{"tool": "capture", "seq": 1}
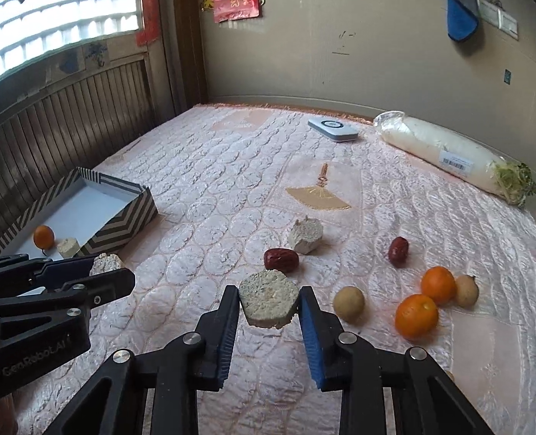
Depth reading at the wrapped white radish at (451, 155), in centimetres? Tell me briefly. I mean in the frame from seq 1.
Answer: 28.8cm from the camera.
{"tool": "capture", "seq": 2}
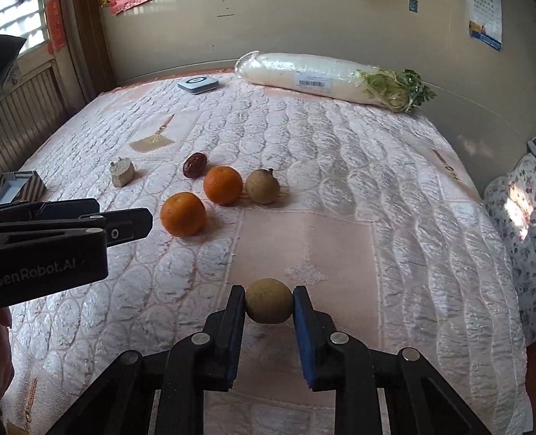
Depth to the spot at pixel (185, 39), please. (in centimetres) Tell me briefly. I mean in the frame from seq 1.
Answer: About 58.8cm.
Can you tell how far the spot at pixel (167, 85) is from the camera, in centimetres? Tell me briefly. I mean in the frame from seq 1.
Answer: Its depth is about 63.6cm.
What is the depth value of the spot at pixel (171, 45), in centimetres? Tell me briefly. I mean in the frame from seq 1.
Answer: Looks like 57.3cm.
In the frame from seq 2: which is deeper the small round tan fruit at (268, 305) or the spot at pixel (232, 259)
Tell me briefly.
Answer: Farther: the spot at pixel (232, 259)
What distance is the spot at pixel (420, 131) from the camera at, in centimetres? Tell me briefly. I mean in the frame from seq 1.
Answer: Around 31.4cm.
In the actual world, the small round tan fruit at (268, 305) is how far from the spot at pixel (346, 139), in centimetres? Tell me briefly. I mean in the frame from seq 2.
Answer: ~22.6cm
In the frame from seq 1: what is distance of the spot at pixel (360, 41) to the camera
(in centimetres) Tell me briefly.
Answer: It's roughly 51.0cm from the lens.
